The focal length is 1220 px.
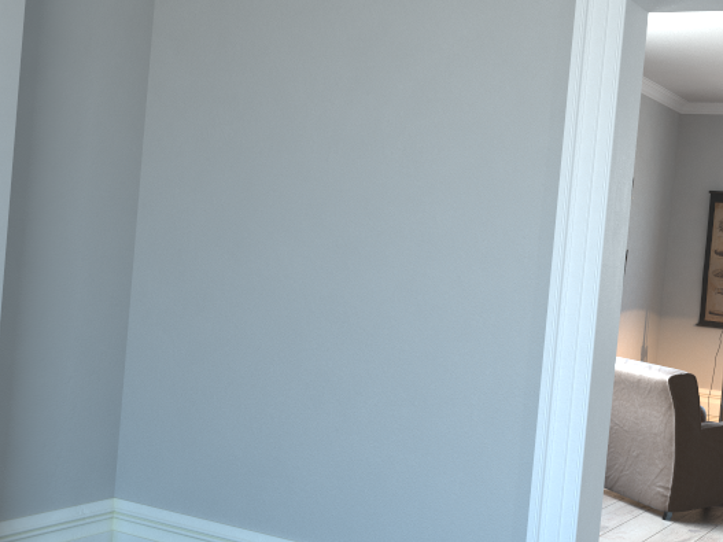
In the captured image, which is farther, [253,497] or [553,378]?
[253,497]

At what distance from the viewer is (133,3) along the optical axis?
4121mm

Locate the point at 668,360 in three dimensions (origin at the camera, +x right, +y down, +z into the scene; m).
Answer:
(2.60, 0.76, 10.59)

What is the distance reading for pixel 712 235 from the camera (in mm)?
10401

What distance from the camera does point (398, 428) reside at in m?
3.74

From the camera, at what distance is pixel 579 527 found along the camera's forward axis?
3489mm

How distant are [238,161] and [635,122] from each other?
1281 mm

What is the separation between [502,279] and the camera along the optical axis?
3598 mm

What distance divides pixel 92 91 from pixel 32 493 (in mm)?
1333

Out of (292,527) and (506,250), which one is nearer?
(506,250)

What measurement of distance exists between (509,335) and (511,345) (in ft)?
0.09

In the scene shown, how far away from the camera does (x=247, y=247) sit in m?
4.02

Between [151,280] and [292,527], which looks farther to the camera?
[151,280]

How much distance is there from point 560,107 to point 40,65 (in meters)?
1.59

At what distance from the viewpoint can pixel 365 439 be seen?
3.80 metres

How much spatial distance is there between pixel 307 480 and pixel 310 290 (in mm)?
610

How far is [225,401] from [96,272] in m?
0.62

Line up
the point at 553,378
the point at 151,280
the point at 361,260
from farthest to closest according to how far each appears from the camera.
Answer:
1. the point at 151,280
2. the point at 361,260
3. the point at 553,378

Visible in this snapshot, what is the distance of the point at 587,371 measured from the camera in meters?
3.46

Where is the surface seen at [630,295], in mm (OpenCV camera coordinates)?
(2100, 194, 9751)

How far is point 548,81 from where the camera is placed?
3546 millimetres

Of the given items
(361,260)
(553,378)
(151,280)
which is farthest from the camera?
(151,280)

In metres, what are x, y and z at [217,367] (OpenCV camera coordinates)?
(-0.48, 0.32, 4.06)
